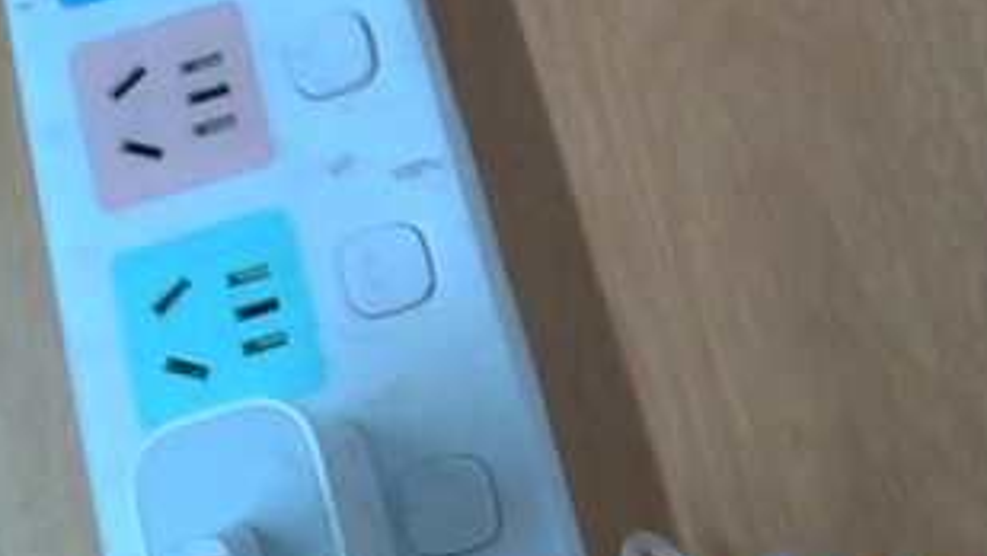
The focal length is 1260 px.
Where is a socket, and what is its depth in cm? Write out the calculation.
Location: (174, 110)
Edge pixels: (85, 127), (256, 84)
Size in pixels = sqrt((256 - 85)^2 + (127 - 84)^2) = 176 px
Physical size ≈ 3.3 cm
Depth = focal length * physical size / size in pixels = 1260 * 3.3 / 176 = 23.6 cm
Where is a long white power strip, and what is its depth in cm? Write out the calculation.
Location: (263, 215)
Edge pixels: (71, 367), (507, 285)
Size in pixels = sqrt((507 - 71)^2 + (367 - 285)^2) = 444 px
Physical size ≈ 7.8 cm
Depth = focal length * physical size / size in pixels = 1260 * 7.8 / 444 = 22.1 cm
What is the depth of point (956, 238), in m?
0.244
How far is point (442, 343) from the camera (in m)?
0.216
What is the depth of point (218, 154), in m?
0.229
